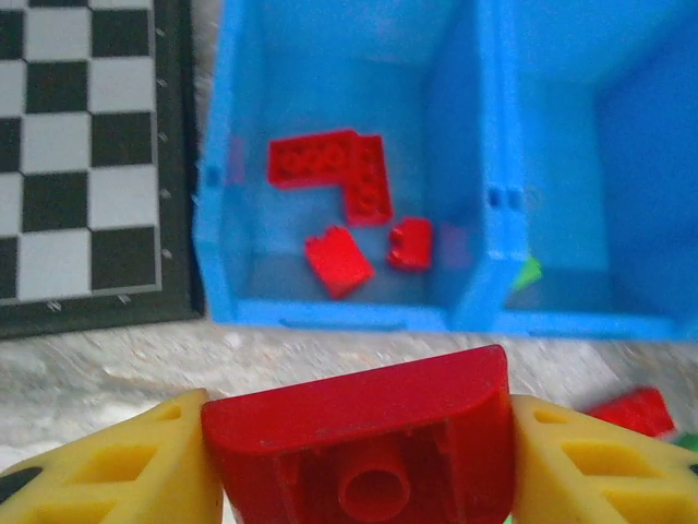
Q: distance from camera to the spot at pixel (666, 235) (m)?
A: Roughly 0.286 meters from the viewpoint.
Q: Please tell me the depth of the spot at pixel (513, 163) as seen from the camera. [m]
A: Somewhere near 0.225 meters.
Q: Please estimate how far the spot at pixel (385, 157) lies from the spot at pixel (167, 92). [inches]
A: Roughly 6.4 inches in a straight line.
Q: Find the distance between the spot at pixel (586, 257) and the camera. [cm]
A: Estimated at 33.8 centimeters.
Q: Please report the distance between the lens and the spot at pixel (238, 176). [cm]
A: It's roughly 24.3 centimeters from the lens.
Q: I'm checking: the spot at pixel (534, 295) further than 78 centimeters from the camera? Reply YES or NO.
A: NO
